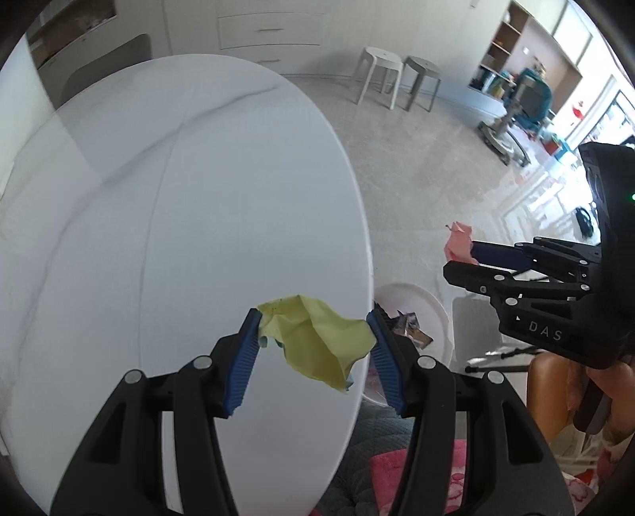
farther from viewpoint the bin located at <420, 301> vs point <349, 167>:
The bin located at <420, 301>.
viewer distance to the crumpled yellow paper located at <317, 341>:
0.107 meters.
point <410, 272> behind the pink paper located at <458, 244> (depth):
0.908 meters.
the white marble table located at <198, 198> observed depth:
0.245 meters.
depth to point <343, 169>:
0.280 meters.
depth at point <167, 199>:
0.241 meters.
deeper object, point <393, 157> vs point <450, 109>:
Point <450, 109>.
